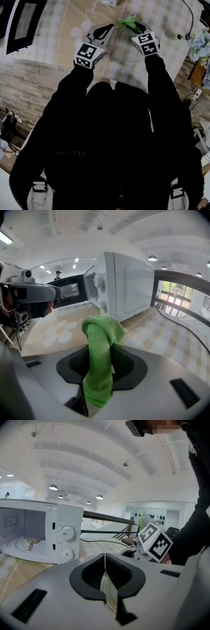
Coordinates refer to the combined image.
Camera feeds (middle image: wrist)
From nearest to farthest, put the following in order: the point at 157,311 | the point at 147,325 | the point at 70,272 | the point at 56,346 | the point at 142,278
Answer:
the point at 56,346 < the point at 142,278 < the point at 147,325 < the point at 157,311 < the point at 70,272

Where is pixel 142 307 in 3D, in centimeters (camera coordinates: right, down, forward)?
(19.0, -3.8, 29.0)

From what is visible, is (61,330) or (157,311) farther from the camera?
(157,311)

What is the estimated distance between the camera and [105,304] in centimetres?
20.4

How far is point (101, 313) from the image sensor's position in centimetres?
27.2

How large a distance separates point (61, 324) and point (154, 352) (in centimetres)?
40.5

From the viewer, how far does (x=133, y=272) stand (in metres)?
0.176

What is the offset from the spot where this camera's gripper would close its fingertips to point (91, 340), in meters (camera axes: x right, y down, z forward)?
(-0.007, -0.014, -0.019)

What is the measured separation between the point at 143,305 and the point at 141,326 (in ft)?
0.380

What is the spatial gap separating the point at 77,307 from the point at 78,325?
24.6 centimetres

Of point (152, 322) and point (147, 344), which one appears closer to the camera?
point (147, 344)

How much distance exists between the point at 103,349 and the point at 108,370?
0.034 meters

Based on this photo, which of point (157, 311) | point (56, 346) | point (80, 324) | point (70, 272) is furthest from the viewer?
point (70, 272)

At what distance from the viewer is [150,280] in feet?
0.789

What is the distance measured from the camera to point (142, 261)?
17.4cm

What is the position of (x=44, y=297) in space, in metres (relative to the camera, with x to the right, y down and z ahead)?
(-0.093, -0.027, 0.069)

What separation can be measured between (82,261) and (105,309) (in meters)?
4.141

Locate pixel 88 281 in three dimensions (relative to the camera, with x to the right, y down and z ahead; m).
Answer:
(-0.139, -0.285, 0.479)

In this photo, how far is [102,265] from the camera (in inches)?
5.57

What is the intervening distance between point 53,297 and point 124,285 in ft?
0.617

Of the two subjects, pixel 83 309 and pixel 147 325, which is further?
pixel 83 309

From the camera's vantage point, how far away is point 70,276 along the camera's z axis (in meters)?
0.415

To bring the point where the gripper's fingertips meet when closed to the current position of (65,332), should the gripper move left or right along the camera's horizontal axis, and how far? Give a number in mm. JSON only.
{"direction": "left", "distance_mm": 158}

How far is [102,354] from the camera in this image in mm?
79

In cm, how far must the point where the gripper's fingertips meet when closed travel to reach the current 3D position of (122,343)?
10.8

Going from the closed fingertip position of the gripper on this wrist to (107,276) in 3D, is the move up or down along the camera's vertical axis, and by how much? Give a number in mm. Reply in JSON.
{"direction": "up", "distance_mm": 151}

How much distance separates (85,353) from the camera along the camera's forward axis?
7.4 centimetres
